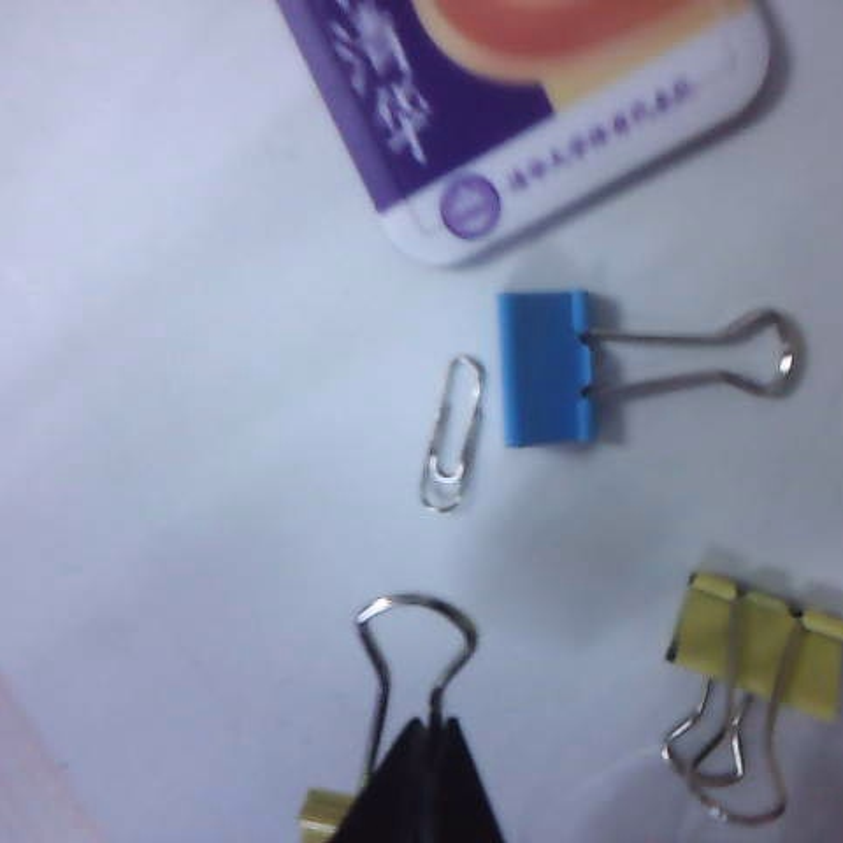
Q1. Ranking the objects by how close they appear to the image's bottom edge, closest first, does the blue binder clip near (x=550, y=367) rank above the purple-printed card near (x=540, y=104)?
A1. Yes.

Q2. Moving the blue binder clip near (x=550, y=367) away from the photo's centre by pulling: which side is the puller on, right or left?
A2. Right.

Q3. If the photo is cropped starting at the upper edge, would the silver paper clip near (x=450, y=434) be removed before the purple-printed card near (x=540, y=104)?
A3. No.

